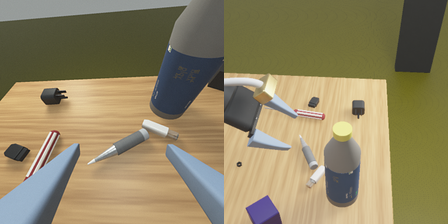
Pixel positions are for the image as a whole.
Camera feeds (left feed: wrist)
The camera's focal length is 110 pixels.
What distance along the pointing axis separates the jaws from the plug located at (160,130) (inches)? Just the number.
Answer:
2.6
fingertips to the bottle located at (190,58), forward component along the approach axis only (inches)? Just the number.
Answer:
1.5
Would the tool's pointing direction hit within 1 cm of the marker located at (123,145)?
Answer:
No
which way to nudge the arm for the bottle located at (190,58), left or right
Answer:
right
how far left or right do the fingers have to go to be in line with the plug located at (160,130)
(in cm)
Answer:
6.3 to the right
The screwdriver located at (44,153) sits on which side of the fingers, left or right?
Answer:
left
